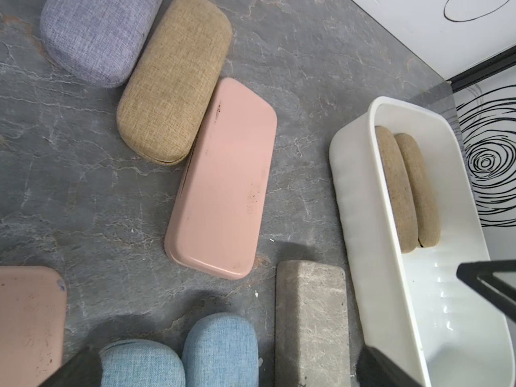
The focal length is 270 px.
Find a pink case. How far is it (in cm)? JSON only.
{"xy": [213, 233], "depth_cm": 20.4}
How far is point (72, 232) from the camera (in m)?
0.181
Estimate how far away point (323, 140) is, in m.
0.352
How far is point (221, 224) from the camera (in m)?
0.209
